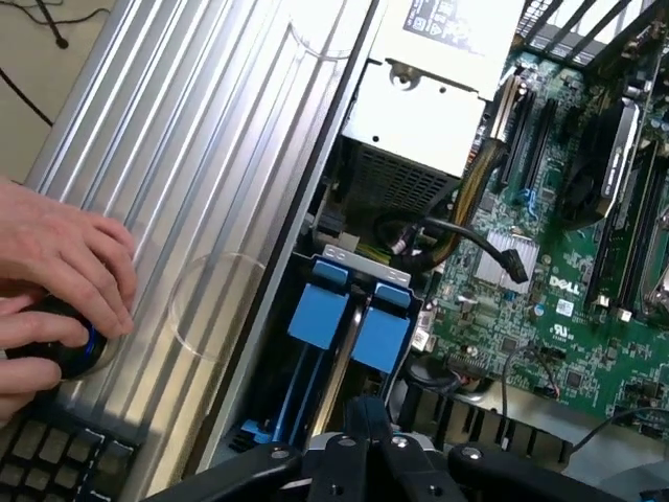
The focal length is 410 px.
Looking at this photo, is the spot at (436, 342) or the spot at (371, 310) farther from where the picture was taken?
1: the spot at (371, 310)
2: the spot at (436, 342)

2

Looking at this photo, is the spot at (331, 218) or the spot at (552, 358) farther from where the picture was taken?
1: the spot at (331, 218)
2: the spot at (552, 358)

2

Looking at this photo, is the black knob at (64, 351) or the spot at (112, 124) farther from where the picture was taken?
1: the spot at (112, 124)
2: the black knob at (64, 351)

1

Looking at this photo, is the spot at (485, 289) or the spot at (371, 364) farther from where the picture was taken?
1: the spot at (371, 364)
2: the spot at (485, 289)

2

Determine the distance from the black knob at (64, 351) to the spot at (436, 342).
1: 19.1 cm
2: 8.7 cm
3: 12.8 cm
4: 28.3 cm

4

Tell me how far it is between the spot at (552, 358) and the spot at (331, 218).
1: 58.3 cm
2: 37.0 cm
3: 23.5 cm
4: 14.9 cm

3

